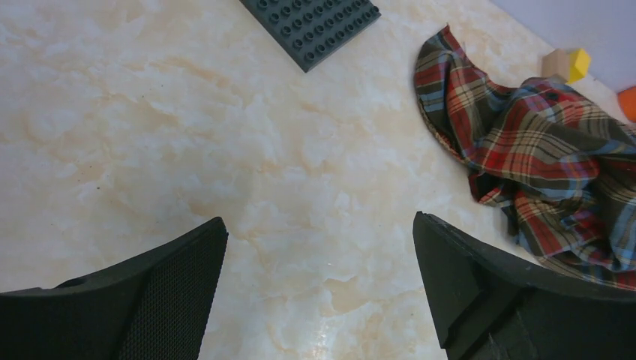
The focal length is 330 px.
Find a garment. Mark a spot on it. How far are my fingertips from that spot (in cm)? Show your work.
Where the fingertips would meet: at (323, 222), depth: about 14.9 cm
Garment: at (546, 151), depth: about 28.7 cm
Forward = object depth - fingertip depth = 28.7 - 14.9 = 13.8 cm
Right of the fingertips: about 19.9 cm
Down from the fingertips: about -4.4 cm
Total distance = sqrt(forward^2 + right^2 + down^2) = sqrt(13.8^2 + 19.9^2 + (-4.4)^2) = 24.6 cm
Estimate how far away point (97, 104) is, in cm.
23.3
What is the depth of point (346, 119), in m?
0.317
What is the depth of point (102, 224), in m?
0.216
